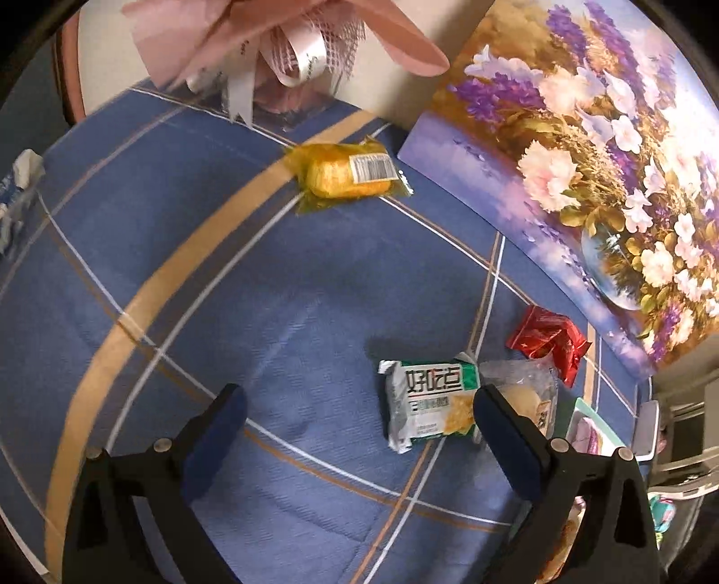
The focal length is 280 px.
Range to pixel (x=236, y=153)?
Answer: Depth: 222 millimeters.
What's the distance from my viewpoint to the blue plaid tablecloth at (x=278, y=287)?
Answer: Maybe 188 millimeters.
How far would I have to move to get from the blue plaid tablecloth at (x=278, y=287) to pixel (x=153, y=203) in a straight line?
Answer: About 145 millimeters apart.
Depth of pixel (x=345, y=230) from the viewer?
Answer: I'd say 222 millimeters.
